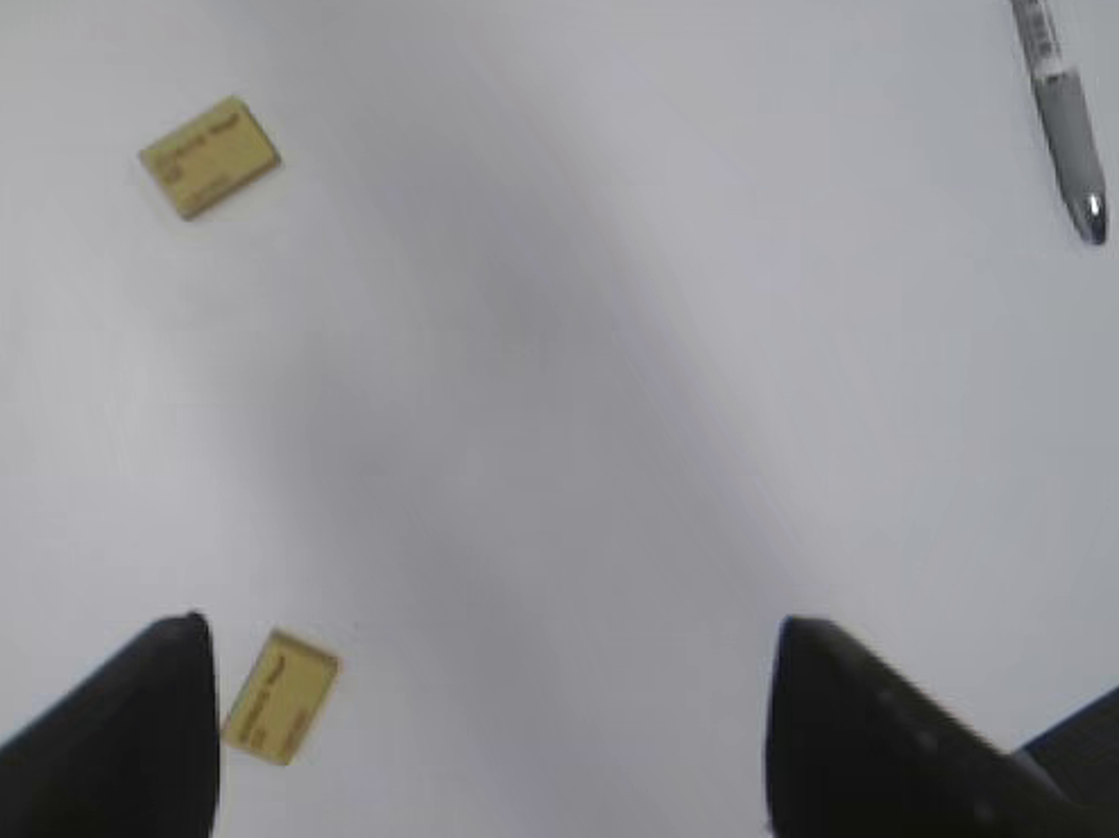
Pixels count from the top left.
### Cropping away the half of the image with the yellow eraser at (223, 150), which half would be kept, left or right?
Right

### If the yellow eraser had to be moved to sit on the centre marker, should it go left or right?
Right

